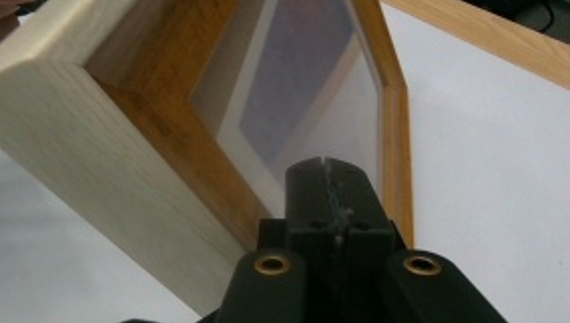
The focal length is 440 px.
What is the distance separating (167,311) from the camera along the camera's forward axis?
0.748 feet

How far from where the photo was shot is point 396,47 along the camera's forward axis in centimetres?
39.9

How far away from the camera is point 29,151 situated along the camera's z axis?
0.078 meters

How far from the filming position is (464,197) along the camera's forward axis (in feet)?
0.901

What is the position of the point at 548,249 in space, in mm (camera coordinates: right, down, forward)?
(149, 50, 246)

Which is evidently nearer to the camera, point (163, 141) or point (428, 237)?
point (163, 141)

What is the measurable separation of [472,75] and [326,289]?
1.095 ft

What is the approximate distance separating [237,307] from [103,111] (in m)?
0.038

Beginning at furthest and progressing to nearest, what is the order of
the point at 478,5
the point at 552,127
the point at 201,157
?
1. the point at 478,5
2. the point at 552,127
3. the point at 201,157

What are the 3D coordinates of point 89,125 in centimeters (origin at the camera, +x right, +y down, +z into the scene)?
(-3.3, -0.6, 7.2)

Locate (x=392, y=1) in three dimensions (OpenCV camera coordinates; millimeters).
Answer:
(121, -181, 500)

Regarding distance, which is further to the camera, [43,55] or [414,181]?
[414,181]

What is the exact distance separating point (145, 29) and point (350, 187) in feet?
0.175

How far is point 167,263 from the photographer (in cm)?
10.0

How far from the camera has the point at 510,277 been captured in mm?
235

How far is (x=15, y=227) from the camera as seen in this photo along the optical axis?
27.1cm

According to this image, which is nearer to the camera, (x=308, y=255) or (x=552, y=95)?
(x=308, y=255)

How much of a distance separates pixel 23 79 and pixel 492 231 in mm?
255

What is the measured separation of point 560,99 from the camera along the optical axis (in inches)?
13.31

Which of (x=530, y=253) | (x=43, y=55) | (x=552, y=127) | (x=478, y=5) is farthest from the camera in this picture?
(x=478, y=5)

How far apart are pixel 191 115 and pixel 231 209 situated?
0.022 m

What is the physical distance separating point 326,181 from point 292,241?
0.089 feet

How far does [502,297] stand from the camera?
8.94 inches
